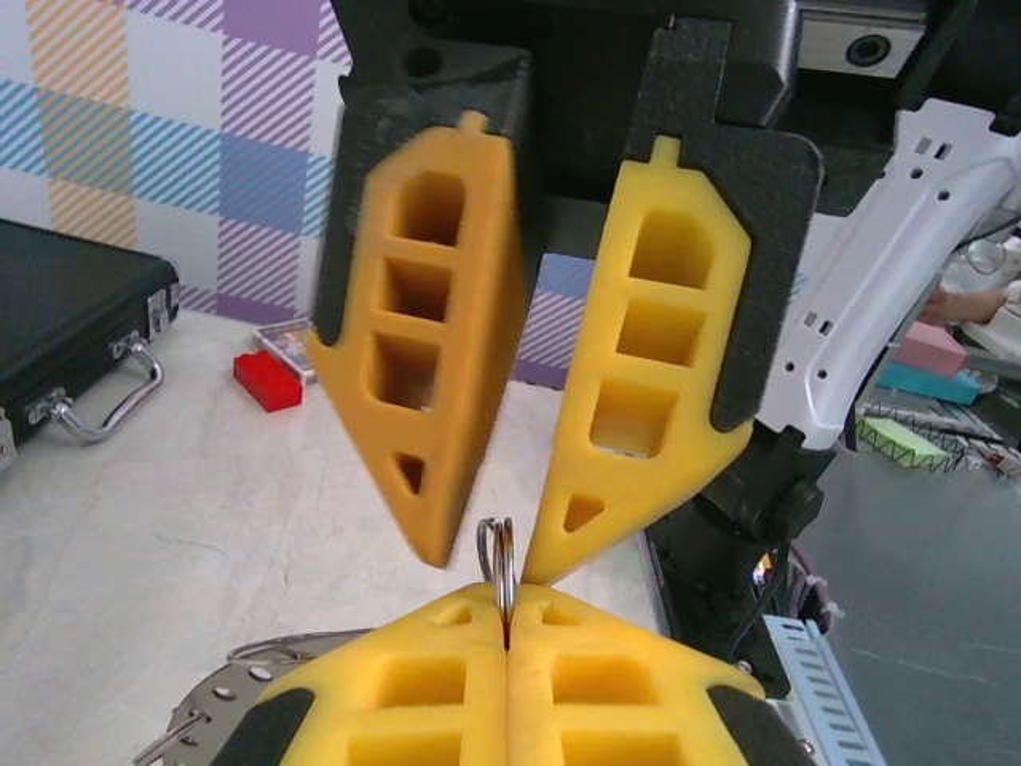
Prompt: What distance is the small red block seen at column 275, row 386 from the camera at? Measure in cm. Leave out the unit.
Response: 52.4

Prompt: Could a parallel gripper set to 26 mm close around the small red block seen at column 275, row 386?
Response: no

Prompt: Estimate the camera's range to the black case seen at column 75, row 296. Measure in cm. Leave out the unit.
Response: 48.1

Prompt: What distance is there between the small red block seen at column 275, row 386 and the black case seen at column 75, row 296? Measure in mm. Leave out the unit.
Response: 163

